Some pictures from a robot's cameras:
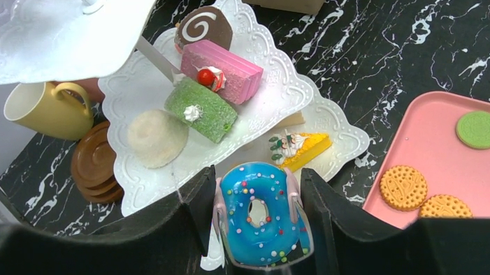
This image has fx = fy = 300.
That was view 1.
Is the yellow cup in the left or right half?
left
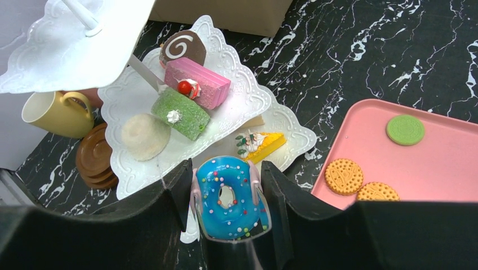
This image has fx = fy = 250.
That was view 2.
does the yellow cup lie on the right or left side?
left
